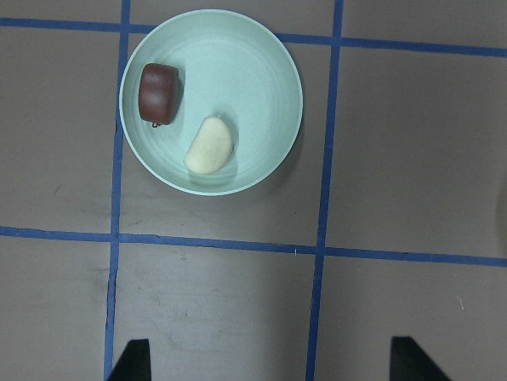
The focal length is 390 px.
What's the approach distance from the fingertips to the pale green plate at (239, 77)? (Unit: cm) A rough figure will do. 31
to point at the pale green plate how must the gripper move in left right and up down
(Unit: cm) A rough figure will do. left 1, up 17
